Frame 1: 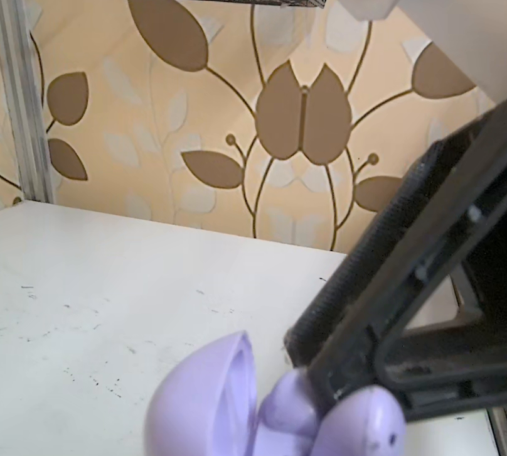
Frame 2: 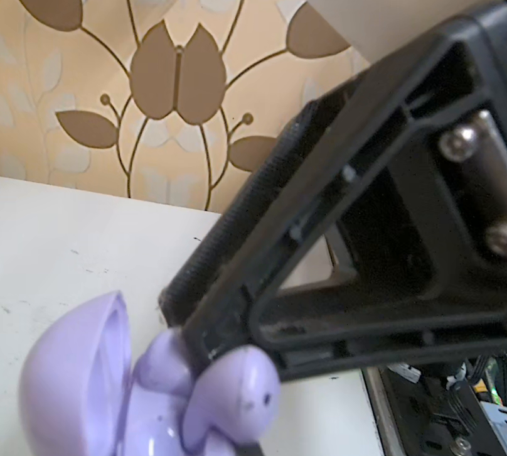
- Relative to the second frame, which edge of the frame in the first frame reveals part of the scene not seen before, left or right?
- Left.
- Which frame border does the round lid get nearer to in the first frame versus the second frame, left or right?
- Right.
